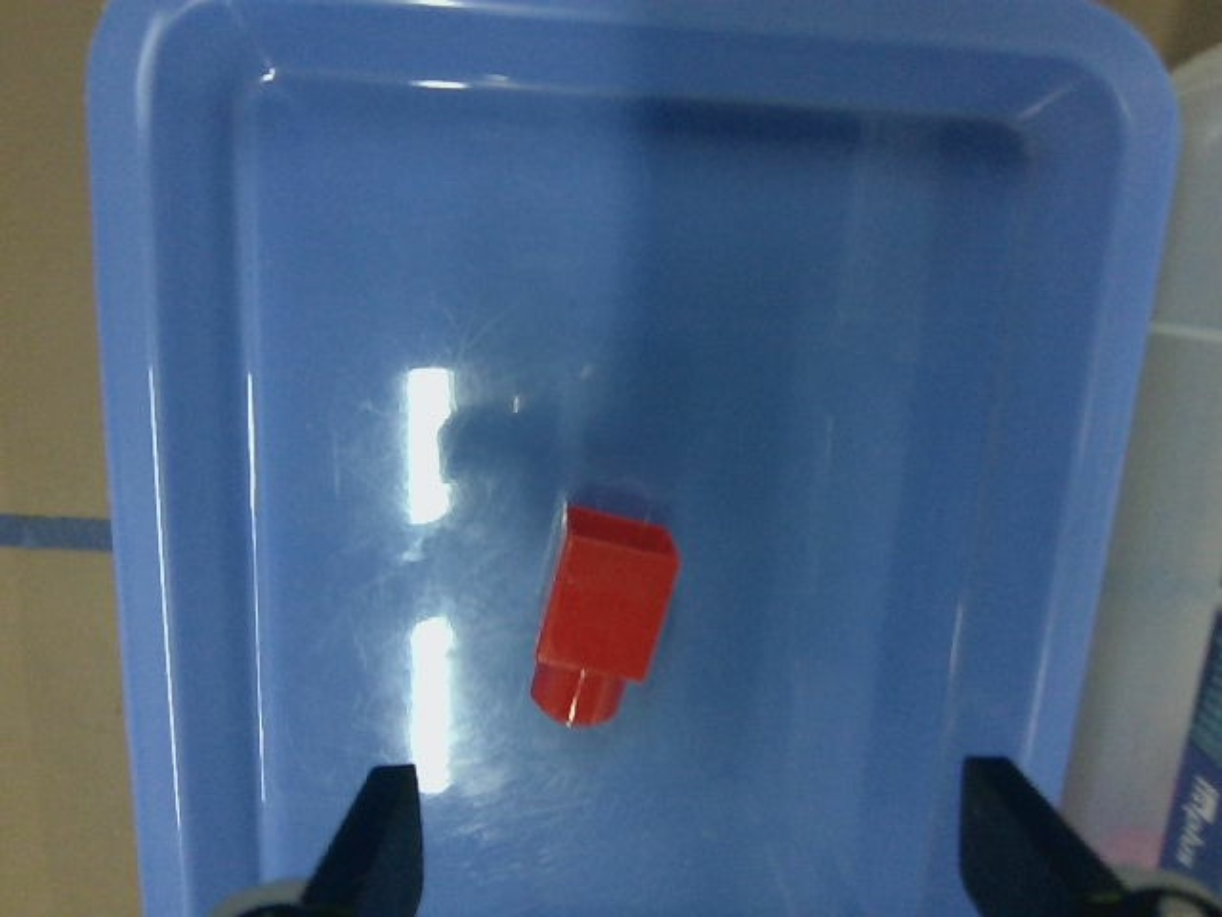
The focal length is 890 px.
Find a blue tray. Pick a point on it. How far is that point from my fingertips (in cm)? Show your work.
Where the fingertips would meet: pixel (684, 779), depth ≈ 16.0 cm
Blue tray: pixel (860, 480), depth ≈ 25.8 cm
Ahead = object depth - fingertip depth = 25.8 - 16.0 = 9.8 cm
Right of the fingertips ≈ 5.9 cm
Down from the fingertips ≈ -5.2 cm
Distance = √(ahead² + right² + down²) = √(9.8² + 5.9² + (-5.2)²) = 12.6 cm
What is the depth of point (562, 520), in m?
0.255
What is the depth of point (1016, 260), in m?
0.247
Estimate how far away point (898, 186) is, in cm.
24.2
